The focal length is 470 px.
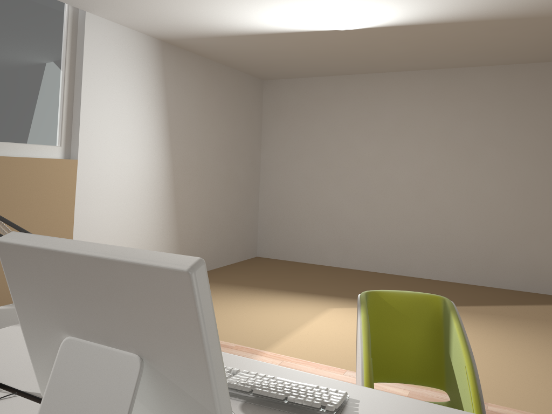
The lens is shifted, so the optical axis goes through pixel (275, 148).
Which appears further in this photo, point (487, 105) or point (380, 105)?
point (380, 105)

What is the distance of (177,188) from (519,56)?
410 cm

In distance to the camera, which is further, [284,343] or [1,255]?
[284,343]

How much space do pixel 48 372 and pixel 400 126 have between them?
5664 mm

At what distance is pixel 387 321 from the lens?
1816 millimetres

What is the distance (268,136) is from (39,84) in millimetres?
3636

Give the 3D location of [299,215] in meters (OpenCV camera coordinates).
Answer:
(0.33, 0.95, 6.75)

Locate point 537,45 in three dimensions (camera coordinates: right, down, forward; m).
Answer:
(2.64, -1.04, 4.79)

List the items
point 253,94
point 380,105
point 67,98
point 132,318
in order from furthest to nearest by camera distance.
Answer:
point 253,94 > point 380,105 > point 67,98 > point 132,318

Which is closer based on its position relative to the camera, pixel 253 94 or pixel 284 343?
pixel 284 343

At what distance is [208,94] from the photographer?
19.3 feet

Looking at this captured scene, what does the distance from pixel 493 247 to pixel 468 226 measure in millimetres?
355

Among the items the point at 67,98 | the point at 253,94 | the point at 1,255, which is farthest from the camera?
the point at 253,94

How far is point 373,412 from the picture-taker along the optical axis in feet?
3.73

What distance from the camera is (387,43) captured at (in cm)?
493

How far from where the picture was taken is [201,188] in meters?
5.79

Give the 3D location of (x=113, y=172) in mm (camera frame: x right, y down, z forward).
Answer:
(-1549, 228, 4522)

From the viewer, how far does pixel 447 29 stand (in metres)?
4.39

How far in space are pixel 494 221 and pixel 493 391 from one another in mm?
3116

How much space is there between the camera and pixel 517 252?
5472 millimetres

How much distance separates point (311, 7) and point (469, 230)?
3.47m

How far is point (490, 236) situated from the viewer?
5609mm

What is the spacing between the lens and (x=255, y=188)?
6.96 metres
